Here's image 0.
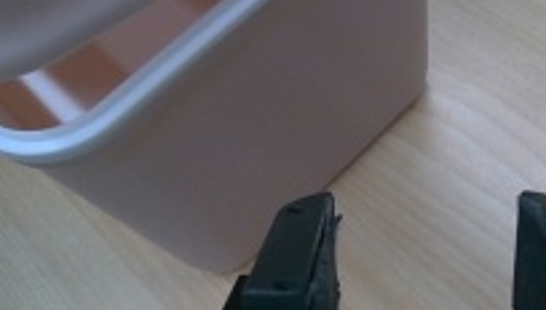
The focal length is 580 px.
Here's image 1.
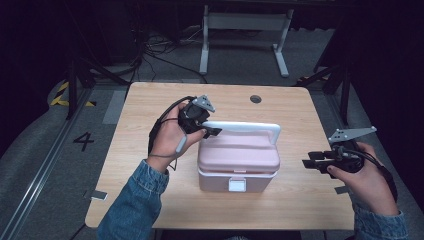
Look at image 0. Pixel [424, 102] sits 280mm from the camera.
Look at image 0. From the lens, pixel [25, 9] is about 130mm away.
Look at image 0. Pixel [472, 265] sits 238mm from the camera.
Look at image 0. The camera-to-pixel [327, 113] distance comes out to 226mm.
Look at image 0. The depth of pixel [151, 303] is 272mm.
